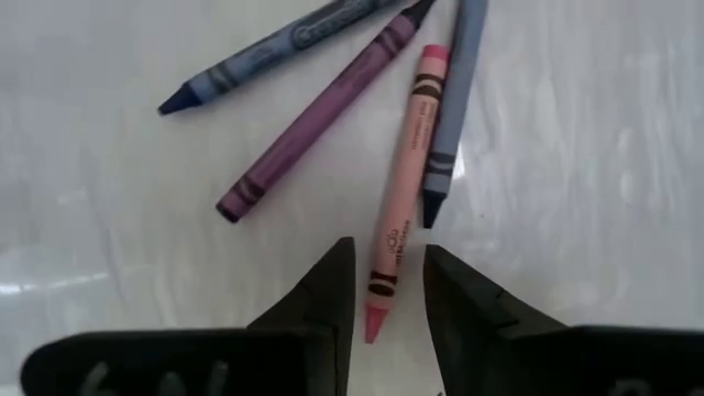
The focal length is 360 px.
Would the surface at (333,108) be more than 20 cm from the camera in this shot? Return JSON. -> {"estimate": false}
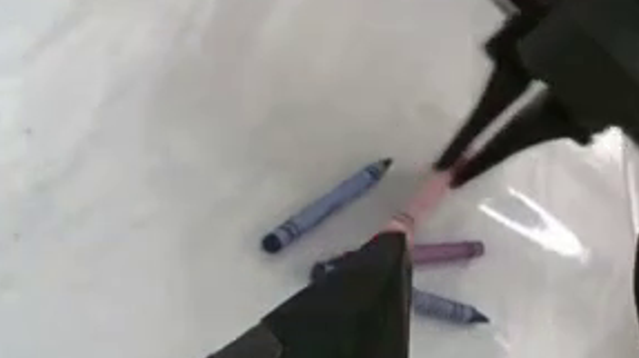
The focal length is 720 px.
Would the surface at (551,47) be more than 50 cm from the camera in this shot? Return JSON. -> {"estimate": false}
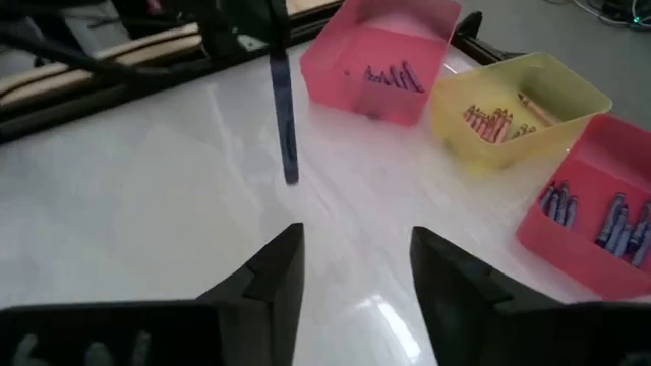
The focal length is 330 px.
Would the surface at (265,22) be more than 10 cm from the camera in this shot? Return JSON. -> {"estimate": true}
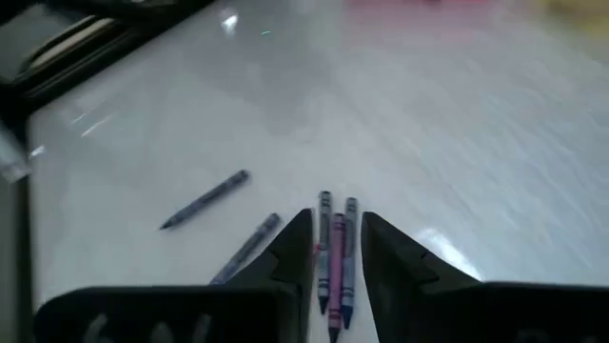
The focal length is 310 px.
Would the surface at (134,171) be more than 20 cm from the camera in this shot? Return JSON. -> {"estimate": true}
